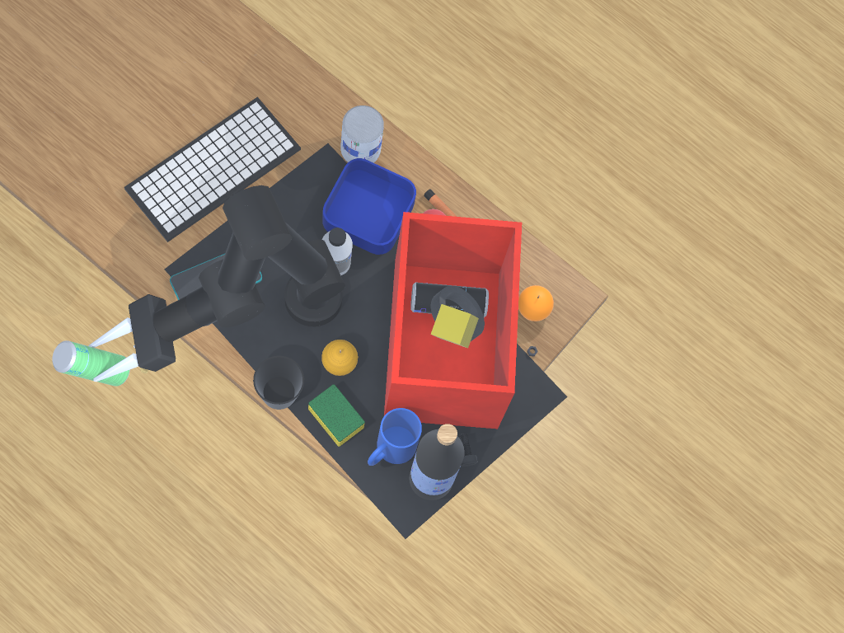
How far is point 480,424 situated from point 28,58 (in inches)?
42.48

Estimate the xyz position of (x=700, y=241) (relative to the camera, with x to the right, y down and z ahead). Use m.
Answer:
(0.690, -0.184, 3.889)

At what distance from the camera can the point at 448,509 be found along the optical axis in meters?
3.62

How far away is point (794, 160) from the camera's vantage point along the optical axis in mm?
3984

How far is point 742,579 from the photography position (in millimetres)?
3616

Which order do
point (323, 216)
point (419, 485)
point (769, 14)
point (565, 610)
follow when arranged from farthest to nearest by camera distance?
1. point (769, 14)
2. point (565, 610)
3. point (323, 216)
4. point (419, 485)

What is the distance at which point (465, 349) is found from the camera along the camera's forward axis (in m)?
2.79

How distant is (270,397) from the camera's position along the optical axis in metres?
2.73

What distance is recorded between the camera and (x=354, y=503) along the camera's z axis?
141.89 inches

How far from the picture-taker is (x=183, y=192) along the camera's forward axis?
111.51 inches

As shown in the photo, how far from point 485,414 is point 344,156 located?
1.860 ft

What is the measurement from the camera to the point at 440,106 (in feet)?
12.98

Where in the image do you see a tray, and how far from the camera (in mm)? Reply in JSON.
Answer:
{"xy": [369, 205], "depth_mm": 2867}

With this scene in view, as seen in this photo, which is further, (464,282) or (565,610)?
(565,610)

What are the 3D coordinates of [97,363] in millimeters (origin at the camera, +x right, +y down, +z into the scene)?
(-532, 76, 2579)

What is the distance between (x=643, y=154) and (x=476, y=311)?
1.36 metres

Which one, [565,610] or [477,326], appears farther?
[565,610]

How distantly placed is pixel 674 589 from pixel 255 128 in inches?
58.69

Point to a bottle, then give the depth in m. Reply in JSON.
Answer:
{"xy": [339, 248], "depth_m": 2.723}
